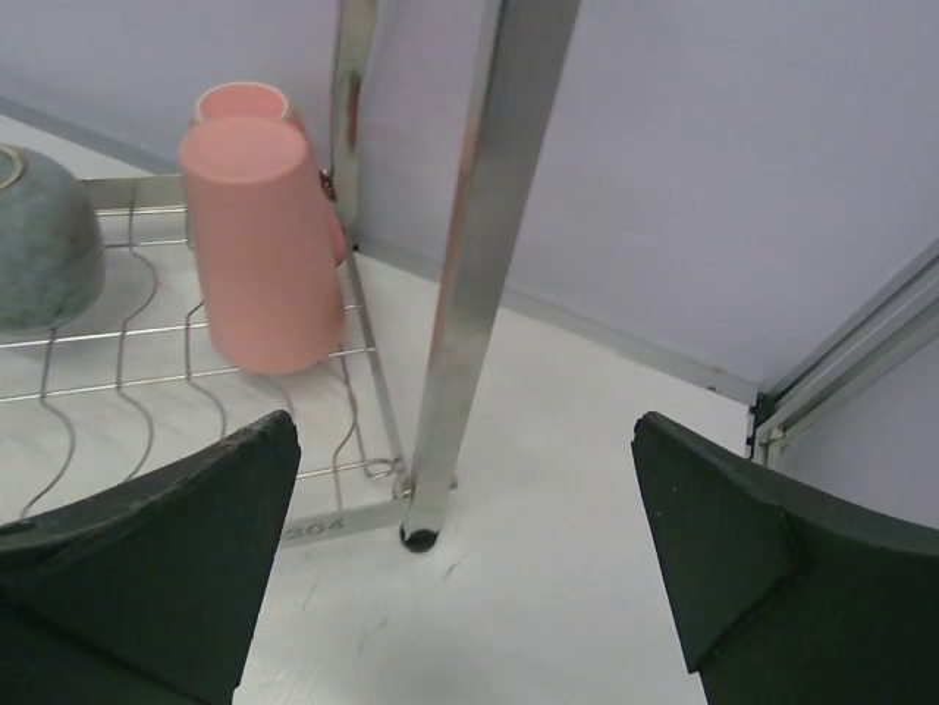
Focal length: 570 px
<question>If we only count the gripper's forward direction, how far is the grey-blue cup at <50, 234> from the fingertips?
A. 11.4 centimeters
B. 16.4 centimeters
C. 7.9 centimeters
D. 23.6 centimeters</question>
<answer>B</answer>
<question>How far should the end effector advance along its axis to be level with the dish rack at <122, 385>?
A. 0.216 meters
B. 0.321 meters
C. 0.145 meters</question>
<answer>C</answer>
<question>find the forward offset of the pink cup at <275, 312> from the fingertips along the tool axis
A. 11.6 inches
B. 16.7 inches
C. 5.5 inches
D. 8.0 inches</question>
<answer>C</answer>
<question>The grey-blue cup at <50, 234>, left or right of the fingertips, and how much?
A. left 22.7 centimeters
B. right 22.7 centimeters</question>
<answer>A</answer>
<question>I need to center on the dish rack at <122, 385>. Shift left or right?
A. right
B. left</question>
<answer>B</answer>
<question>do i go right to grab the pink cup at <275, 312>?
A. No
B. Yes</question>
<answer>A</answer>
